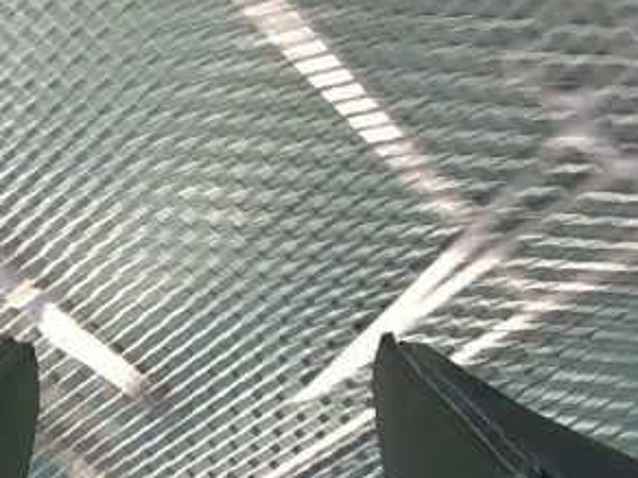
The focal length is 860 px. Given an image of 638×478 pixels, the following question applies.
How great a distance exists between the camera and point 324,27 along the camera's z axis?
0.215 metres

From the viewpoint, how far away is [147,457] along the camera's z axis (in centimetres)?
28.0

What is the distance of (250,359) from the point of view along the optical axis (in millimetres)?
262

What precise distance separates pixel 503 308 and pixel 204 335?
0.285ft

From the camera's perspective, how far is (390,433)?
14.5cm

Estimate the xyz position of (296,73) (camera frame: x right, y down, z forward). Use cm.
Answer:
(-0.6, -4.2, 22.0)

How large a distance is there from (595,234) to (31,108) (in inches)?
6.09

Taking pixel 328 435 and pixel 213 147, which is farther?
pixel 328 435

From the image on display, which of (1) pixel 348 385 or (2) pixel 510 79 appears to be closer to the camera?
(2) pixel 510 79

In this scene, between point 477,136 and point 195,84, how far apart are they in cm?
7.4

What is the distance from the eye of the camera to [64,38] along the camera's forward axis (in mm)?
217

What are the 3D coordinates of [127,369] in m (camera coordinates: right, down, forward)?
(-0.060, 0.041, 0.264)

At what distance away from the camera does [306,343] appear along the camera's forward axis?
259mm

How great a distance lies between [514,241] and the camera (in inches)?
9.48

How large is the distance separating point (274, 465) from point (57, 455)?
0.073 metres

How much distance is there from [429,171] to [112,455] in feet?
0.462

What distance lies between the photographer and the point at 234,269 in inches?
9.73

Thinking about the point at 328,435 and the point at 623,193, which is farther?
the point at 328,435

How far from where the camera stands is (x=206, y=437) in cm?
27.6

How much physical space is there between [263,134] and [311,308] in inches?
2.18

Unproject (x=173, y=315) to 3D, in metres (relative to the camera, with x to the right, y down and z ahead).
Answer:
(-0.044, 0.023, 0.255)
